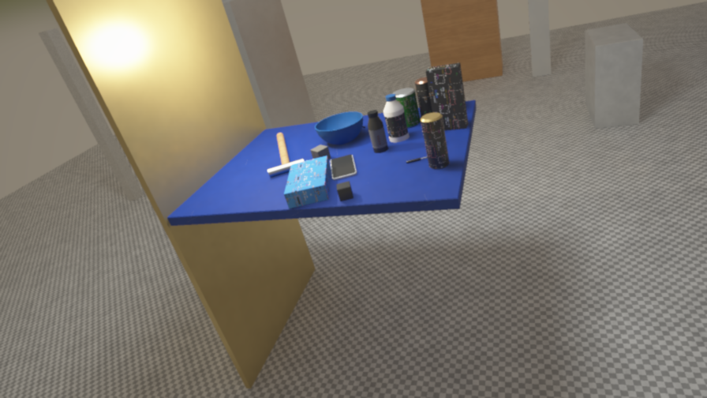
[request] Given the hammer seen at (x=284, y=159) and the box seen at (x=308, y=182), return the one farther from the camera.
[reply] the hammer
[request] What's the spatial distance between the hammer seen at (x=284, y=159) and the box seen at (x=308, y=182)? Answer in metres.
[reply] ~0.27 meters
[request] which one closer to camera, the bottle seen at (x=377, y=132) or the cube seen at (x=345, y=191)?
[reply] the cube
[request] The spot at (x=448, y=339): less than 3 meters from camera?
[reply] yes
